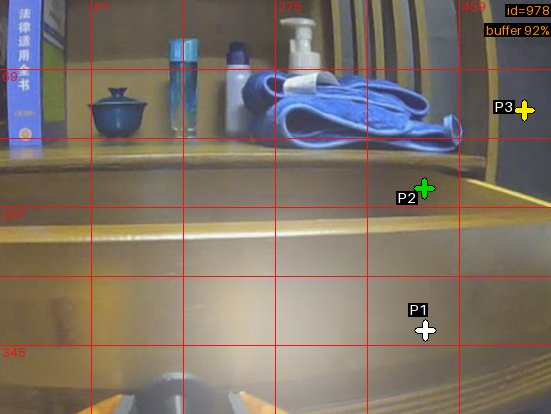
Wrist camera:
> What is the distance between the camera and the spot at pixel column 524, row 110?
758 mm
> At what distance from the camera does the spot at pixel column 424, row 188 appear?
344 mm
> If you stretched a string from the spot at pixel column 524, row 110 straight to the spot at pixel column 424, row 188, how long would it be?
607 mm
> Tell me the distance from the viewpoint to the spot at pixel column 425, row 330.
146 mm
